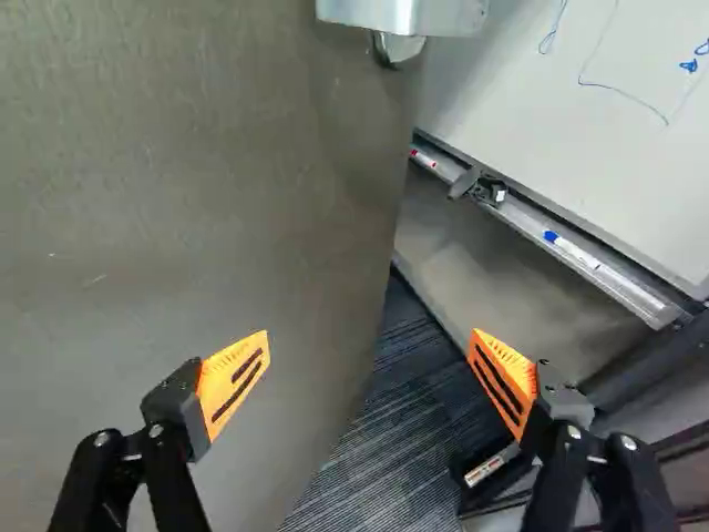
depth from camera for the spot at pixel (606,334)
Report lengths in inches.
25.9 in
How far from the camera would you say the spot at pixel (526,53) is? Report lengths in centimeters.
54.1 cm
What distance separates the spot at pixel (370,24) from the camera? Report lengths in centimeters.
14.8 cm
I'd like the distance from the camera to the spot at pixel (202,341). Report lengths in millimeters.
191 mm
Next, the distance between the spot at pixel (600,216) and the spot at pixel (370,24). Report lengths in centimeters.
58.9 cm
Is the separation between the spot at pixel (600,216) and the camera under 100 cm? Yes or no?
yes
